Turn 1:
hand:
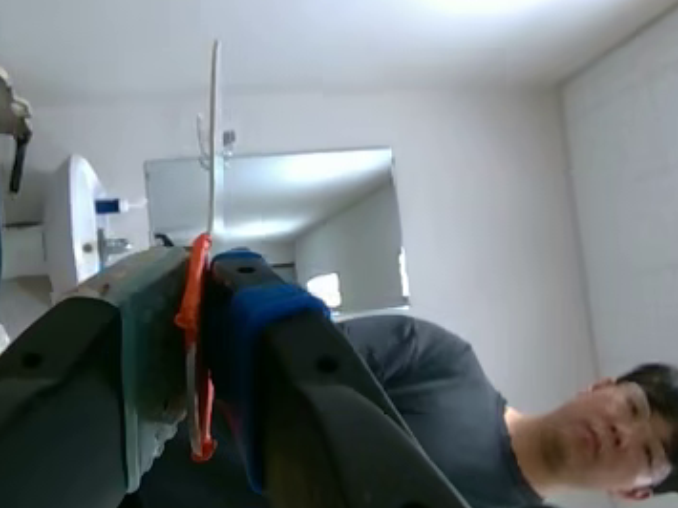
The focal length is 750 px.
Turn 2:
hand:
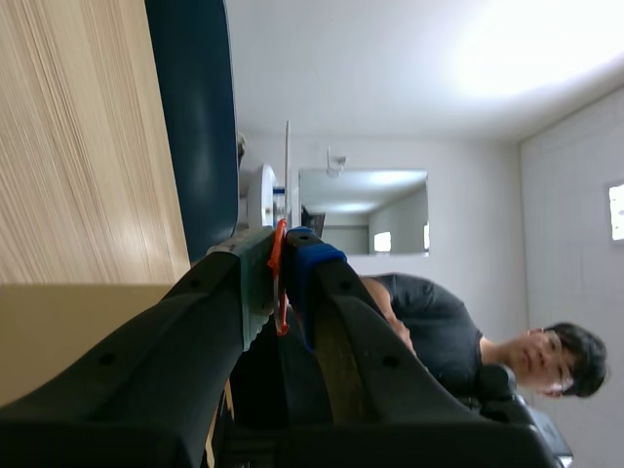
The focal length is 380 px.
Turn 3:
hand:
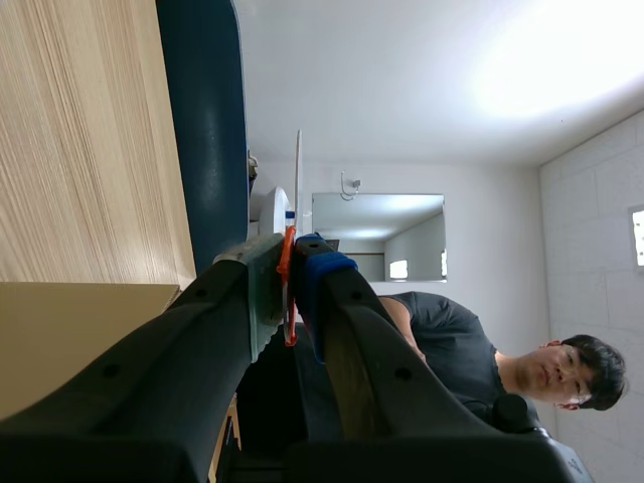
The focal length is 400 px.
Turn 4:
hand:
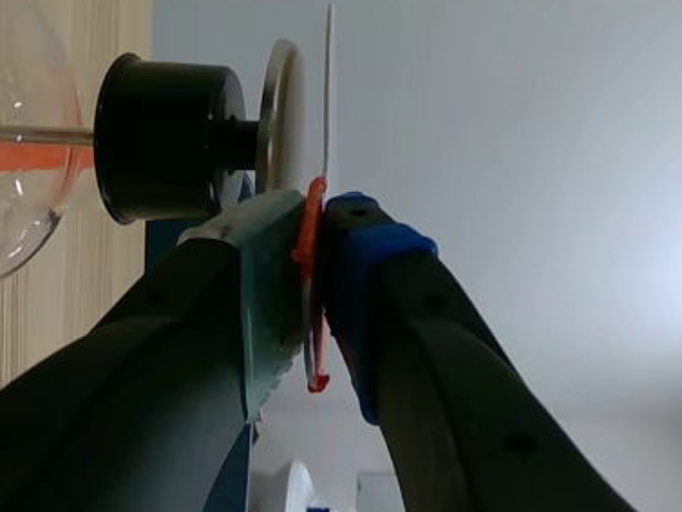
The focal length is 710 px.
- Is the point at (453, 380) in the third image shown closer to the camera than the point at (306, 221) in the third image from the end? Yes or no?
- yes
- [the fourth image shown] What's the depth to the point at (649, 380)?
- 2.48 metres
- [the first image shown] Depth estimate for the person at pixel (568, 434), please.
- 1.14 metres
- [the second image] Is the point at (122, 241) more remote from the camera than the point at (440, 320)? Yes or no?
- no
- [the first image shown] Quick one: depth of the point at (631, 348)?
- 2.76 metres
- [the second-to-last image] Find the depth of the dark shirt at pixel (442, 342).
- 1.06 metres
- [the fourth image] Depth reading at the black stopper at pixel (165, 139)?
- 0.15 metres
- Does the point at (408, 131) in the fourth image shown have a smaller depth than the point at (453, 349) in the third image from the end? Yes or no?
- no
